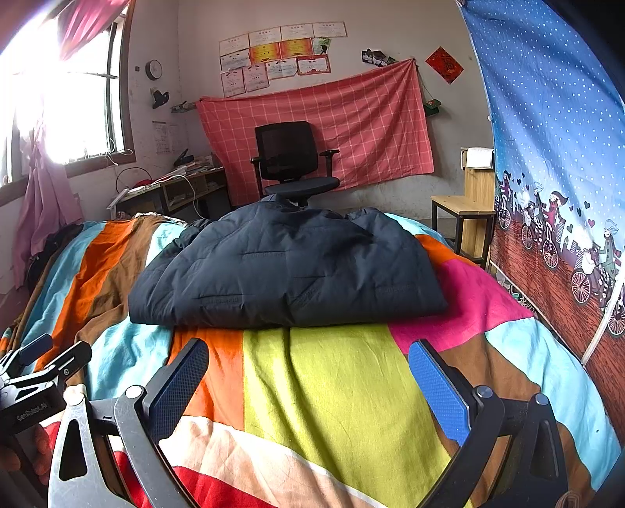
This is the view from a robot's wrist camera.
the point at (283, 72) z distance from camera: 56.8 in
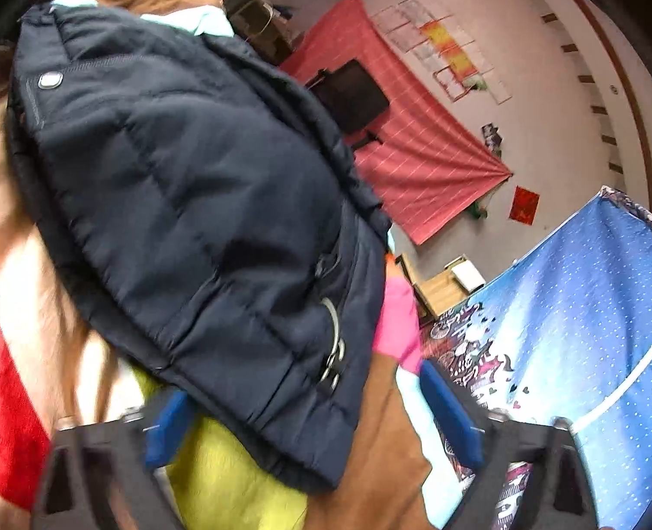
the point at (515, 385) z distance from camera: 21.7 in
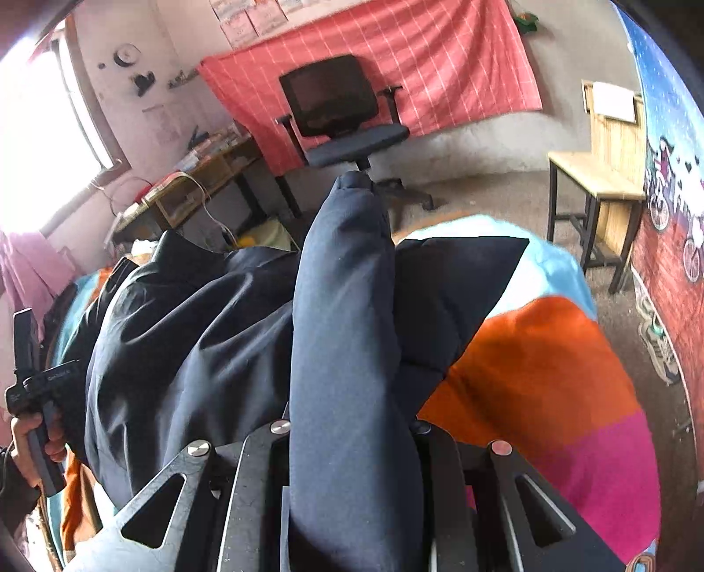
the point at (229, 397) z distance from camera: 4.6 in
